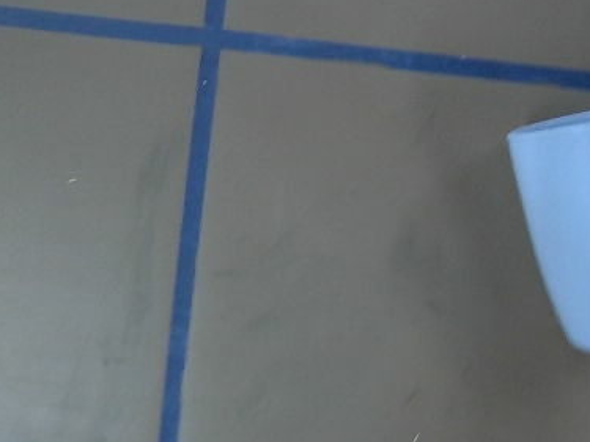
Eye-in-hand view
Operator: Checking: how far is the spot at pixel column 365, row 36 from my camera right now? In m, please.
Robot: ~0.374 meters
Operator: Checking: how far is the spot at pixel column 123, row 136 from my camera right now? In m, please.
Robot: ~0.381 meters
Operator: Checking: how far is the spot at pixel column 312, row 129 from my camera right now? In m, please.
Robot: ~0.376 meters
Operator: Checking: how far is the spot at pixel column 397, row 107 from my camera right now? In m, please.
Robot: ~0.374 meters
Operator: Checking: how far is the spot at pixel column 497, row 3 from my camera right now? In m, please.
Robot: ~0.370 meters
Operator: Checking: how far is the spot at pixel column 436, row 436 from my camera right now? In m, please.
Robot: ~0.377 meters
